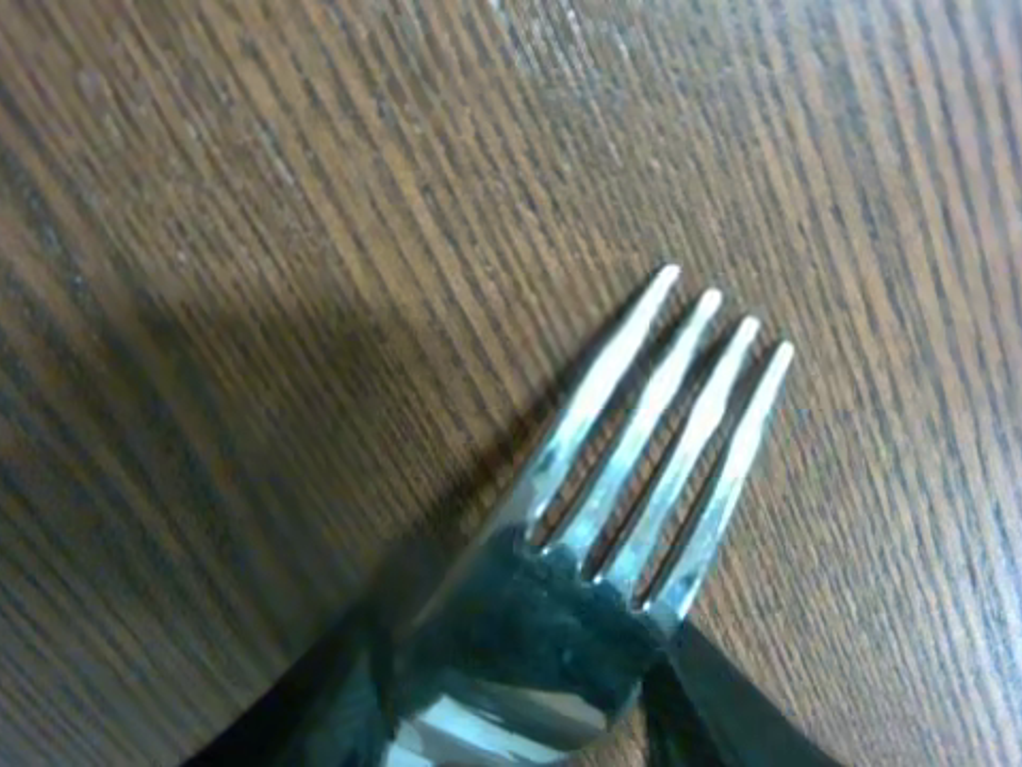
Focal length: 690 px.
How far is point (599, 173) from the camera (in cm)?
7.4
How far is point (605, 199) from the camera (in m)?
0.075
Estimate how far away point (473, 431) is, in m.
0.085
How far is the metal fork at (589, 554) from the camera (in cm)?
8.6
